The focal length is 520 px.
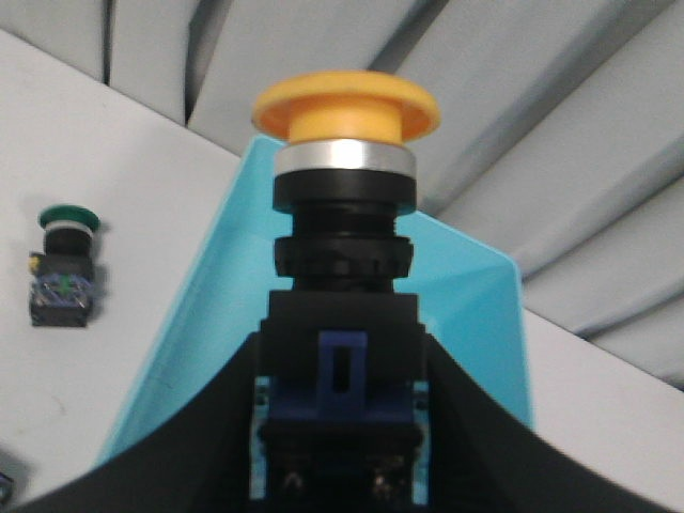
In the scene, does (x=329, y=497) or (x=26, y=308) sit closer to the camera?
(x=329, y=497)

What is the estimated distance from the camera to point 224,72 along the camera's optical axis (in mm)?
427

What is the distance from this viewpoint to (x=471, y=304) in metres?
0.454

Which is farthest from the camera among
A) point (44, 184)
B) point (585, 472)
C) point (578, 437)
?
point (578, 437)

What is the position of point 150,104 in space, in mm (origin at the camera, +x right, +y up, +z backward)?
(-172, 127, -482)

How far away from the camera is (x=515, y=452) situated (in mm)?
70

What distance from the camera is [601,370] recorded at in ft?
1.885

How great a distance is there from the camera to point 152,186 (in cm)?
44.0

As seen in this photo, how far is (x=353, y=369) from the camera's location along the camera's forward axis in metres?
0.087

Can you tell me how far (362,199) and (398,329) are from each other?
0.025m

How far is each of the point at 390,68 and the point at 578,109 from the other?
0.464 feet

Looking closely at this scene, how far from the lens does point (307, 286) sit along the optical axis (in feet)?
0.333

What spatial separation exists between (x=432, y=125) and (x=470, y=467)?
66 millimetres

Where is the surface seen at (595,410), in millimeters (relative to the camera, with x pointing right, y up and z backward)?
(259, -168, -534)

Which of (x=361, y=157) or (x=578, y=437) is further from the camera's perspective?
(x=578, y=437)

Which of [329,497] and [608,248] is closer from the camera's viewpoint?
[329,497]

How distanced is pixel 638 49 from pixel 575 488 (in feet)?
1.195

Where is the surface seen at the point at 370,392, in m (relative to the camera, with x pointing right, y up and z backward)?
(0.006, -0.026, -0.091)

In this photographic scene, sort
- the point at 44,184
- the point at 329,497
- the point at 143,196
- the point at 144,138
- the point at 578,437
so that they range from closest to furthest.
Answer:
the point at 329,497, the point at 44,184, the point at 143,196, the point at 144,138, the point at 578,437

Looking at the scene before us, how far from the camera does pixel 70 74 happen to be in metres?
0.467

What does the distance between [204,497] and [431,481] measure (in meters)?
0.049

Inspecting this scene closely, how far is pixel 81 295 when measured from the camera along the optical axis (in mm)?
334

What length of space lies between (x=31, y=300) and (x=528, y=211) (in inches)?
14.91
